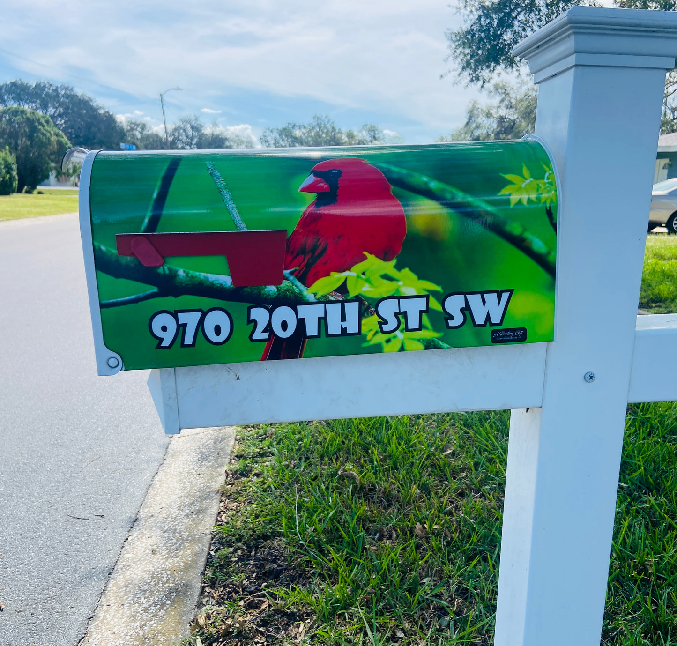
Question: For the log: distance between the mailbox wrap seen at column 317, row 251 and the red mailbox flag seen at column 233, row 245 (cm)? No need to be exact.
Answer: Looks like 9 cm.

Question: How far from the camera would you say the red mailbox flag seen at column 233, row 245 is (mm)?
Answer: Its depth is about 871 mm.

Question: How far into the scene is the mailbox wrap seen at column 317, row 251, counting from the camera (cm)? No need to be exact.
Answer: About 89 cm.

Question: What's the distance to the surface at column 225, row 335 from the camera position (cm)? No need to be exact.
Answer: 89 cm, roughly.

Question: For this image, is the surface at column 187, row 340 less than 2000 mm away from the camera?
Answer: yes

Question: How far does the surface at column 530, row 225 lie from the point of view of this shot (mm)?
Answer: Depth: 903 mm.

